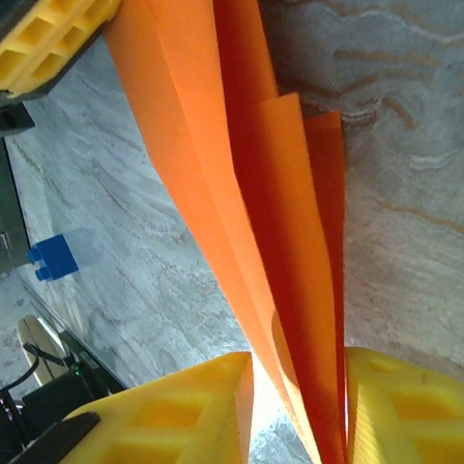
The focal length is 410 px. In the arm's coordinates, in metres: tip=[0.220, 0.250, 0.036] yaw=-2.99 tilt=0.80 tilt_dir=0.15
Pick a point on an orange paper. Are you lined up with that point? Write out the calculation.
Orange paper: pixel (282, 293)
Spot straight below the gripper: (357, 323)
Error right in the image ≈ -0.002 m
Error up in the image ≈ 0.023 m
Image right, in the arm's axes = (cos(yaw), sin(yaw)) = (cos(-2.99), sin(-2.99)) = (-0.989, -0.151)
Image up, in the arm's axes = (-sin(yaw), cos(yaw)) = (0.151, -0.989)
Move = error right × image right + error up × image up = -0.002 × (-0.989, -0.151) + 0.023 × (0.151, -0.989) = (0.005, -0.022) m
New position = tip + move = (0.220, 0.250) + (0.005, -0.022) = (0.225, 0.228) m
Length of the move = √(0.005² + (-0.022)²) = 0.023 m
Lined up (within 0.02 m)? 0.023 ≥ 0.02, so no
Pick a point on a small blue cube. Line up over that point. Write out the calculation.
Small blue cube: pixel (51, 252)
Spot straight below the gripper: (357, 323)
Error right in the image ≈ -0.273 m
Error up in the image ≈ -0.081 m (measured parallel to the ground, though from here the point appears above the landing spot)
Image right, in the arm's axes = (cos(yaw), sin(yaw)) = (cos(-2.99), sin(-2.99)) = (-0.989, -0.151)
Image up, in the arm's axes = (-sin(yaw), cos(yaw)) = (0.151, -0.989)
Move = error right × image right + error up × image up = -0.273 × (-0.989, -0.151) + (-0.081) × (0.151, -0.989) = (0.258, 0.121) m
New position = tip + move = (0.220, 0.250) + (0.258, 0.121) = (0.478, 0.371) m
Length of the move = √(0.258² + 0.121²) = 0.285 m
Lined up already (within 0.02 m)? 0.285 ≥ 0.02, so no
